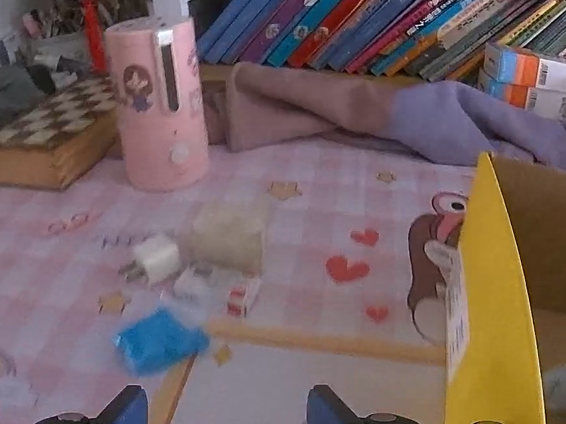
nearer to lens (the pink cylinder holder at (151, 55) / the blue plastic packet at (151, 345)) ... the blue plastic packet
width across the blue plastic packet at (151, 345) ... 4.6 centimeters
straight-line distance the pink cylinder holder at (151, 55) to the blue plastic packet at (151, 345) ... 25.1 centimeters
